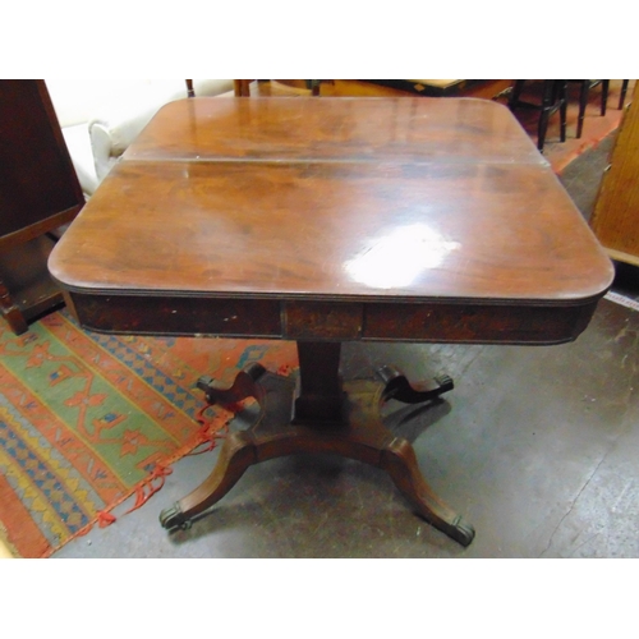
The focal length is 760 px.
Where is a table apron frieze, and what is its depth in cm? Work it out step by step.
Location: (332, 320)
Edge pixels: (72, 308), (585, 323)
Size in the image = √((585 − 72)² + (323 − 308)²) = 513 px
Real size ≈ 83.0 cm
Depth = focal length × real size ÷ size in the image = 760 × 83.0 ÷ 513 = 123.0 cm
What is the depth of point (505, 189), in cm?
139.9
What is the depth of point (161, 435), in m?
1.83
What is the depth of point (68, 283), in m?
1.20
